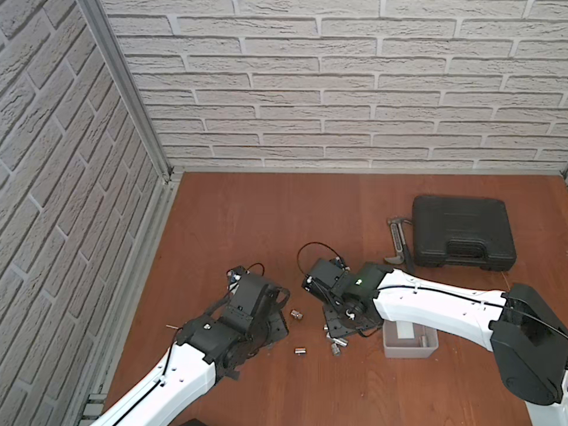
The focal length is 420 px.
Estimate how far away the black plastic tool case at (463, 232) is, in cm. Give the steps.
True span ≈ 24.1 cm
Edges: (413, 229), (513, 236)
Apparent span = √((513 − 413)² + (236 − 229)²) = 100 px
Distance = focal length × true span ÷ apparent span = 420 × 24.1 ÷ 100 = 101.2 cm
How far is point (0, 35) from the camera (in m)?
0.66
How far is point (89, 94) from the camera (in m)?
0.91
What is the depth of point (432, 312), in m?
0.56
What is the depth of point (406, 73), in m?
1.03
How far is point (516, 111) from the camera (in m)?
1.11
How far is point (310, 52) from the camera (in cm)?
99.0
